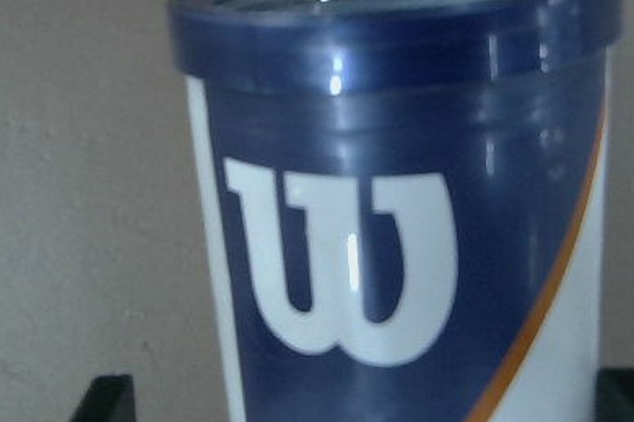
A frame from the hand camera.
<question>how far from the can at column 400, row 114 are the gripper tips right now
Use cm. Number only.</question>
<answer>8.0</answer>
